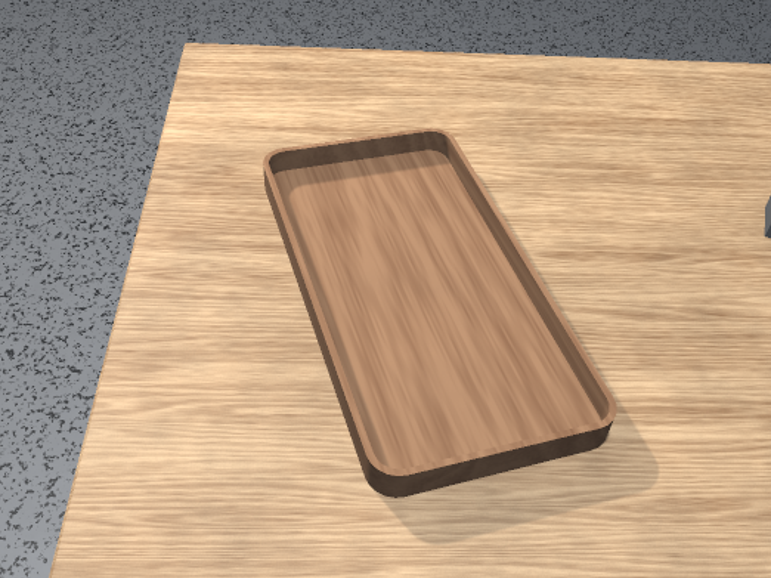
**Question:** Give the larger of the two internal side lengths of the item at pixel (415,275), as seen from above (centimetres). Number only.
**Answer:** 25.9

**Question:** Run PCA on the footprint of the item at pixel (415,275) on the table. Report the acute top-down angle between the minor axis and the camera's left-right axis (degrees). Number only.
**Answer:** 20

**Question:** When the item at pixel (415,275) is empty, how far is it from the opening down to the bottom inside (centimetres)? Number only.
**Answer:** 1.6

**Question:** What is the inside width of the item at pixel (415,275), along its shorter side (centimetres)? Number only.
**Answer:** 12.6

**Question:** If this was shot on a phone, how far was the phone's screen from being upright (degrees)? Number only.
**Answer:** 45

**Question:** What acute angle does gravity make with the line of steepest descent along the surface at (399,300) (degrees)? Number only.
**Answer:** 90

